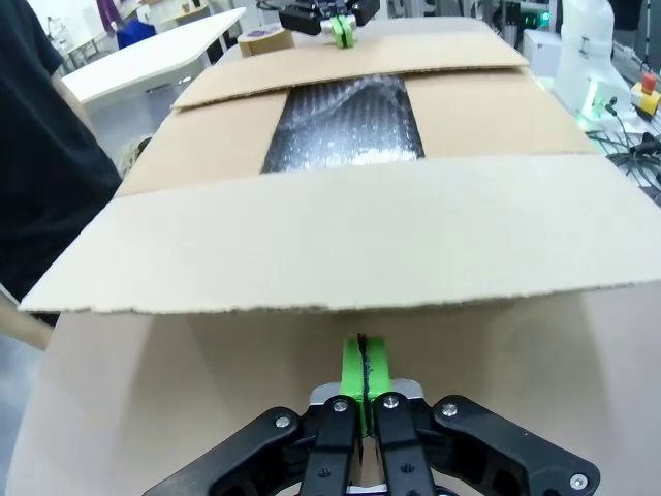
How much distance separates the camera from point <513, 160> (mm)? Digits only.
198

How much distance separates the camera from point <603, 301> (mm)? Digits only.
242

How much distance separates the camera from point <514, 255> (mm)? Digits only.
130

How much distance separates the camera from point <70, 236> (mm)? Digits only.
512

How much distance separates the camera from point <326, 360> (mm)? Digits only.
261

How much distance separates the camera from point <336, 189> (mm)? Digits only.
197

